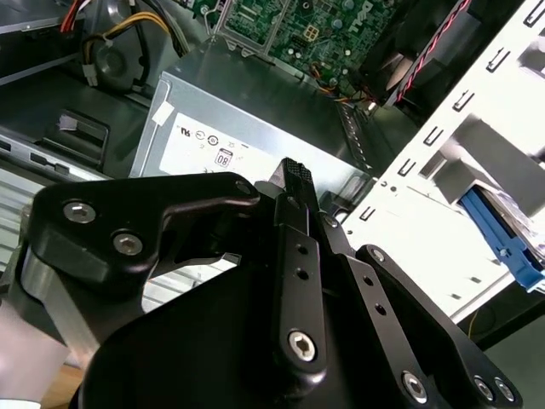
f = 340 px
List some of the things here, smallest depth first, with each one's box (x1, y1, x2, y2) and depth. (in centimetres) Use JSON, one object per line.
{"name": "red black twisted cable", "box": [397, 0, 471, 102], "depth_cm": 15.6}
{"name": "yellow black cable", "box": [83, 12, 169, 64], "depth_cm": 25.4}
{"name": "green circuit board", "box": [220, 0, 403, 95], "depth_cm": 29.4}

